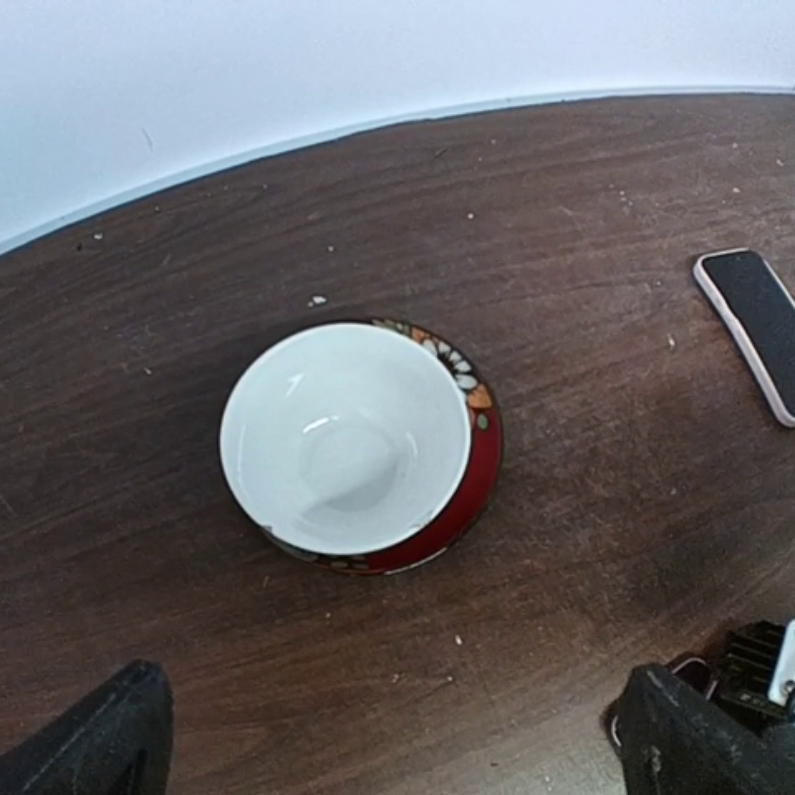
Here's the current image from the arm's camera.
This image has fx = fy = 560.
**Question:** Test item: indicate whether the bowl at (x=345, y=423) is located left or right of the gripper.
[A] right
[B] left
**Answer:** [B]

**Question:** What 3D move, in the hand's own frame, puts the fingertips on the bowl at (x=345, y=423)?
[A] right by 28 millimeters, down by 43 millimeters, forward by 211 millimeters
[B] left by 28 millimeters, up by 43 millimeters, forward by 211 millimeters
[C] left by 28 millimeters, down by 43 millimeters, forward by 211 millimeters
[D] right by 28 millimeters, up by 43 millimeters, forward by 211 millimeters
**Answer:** [C]

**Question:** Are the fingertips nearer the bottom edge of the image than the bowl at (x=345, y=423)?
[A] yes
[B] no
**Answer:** [A]

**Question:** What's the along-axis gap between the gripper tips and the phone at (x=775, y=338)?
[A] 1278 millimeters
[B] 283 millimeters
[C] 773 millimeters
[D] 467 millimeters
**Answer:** [B]

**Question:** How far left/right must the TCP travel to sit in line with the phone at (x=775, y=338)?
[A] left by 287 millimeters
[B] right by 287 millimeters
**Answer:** [B]

